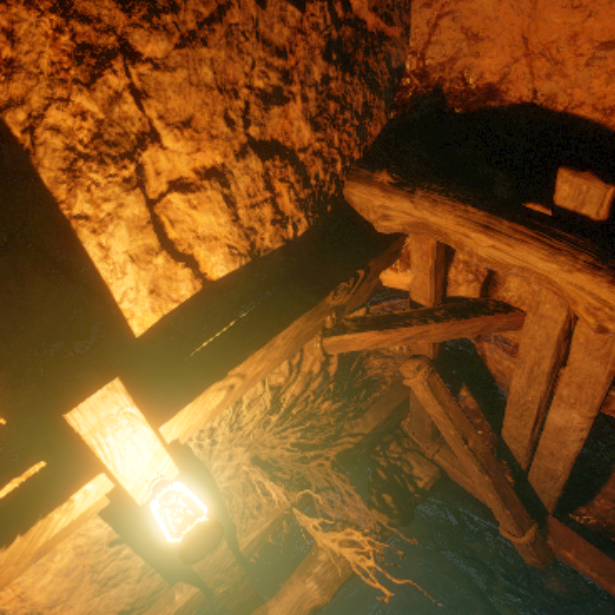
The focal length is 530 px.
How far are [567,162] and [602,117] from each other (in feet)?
1.50

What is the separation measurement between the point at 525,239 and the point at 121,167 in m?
1.90

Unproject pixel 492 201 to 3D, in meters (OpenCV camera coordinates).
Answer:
(0.92, -0.54, 2.85)

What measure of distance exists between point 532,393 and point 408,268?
3.82 ft

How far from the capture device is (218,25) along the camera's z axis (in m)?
2.29

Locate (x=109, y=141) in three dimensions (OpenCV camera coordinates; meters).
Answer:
(-0.82, -0.68, 2.12)

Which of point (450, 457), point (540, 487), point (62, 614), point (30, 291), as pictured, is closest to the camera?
point (30, 291)

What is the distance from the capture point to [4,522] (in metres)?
2.39

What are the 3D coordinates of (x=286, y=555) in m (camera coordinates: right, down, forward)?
(-0.25, 2.70, 5.78)

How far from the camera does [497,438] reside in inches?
185

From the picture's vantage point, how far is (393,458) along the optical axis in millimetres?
4769

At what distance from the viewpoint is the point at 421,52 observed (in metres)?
3.28

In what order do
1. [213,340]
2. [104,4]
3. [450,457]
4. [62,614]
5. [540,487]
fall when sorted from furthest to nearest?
1. [450,457]
2. [540,487]
3. [62,614]
4. [213,340]
5. [104,4]

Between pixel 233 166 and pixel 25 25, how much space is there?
3.94 feet

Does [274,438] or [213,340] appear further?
[274,438]

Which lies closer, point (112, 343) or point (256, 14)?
point (256, 14)

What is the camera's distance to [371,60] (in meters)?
3.14

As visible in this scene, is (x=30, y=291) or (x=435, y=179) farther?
(x=435, y=179)

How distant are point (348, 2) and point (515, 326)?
2.14 m

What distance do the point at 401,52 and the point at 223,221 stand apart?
151 centimetres

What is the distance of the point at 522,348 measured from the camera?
11.4 feet

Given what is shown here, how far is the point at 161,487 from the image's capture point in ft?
8.41

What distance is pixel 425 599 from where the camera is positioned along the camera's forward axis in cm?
897
